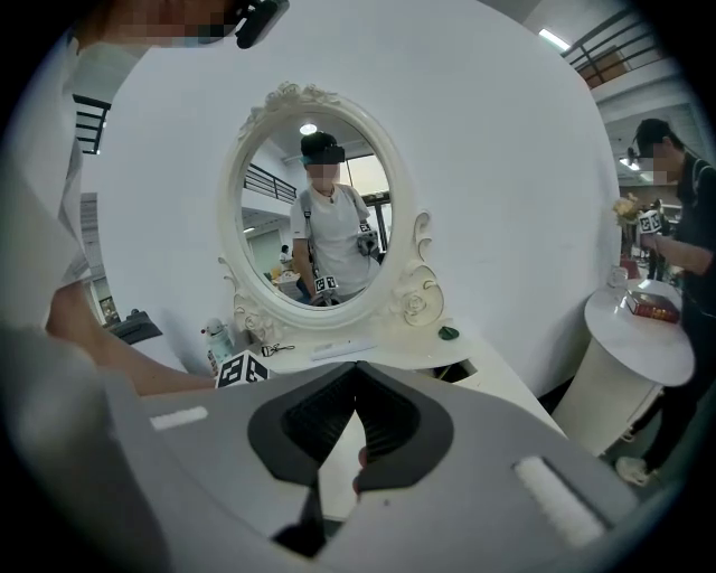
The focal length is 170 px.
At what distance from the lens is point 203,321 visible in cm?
53.6

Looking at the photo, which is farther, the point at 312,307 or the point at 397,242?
the point at 312,307

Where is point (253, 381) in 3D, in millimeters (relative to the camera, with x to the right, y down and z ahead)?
(-157, 151, 212)

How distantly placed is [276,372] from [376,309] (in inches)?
12.51

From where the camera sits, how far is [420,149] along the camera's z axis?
0.344 meters

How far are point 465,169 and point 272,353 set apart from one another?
0.756 meters

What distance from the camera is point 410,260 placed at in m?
0.411

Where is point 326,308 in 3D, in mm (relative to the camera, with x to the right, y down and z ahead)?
(-92, 79, 494)

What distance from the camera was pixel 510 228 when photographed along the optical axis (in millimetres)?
385

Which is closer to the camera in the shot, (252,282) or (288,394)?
(288,394)

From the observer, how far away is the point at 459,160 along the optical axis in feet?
1.130

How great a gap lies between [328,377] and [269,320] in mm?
494

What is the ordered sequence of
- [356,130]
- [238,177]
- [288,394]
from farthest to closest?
[238,177] > [356,130] > [288,394]

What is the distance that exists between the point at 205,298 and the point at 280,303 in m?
0.329

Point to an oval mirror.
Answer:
(318,213)

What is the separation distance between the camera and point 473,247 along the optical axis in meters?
0.414

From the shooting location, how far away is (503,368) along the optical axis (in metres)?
0.342

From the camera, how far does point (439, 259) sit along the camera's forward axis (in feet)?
1.393
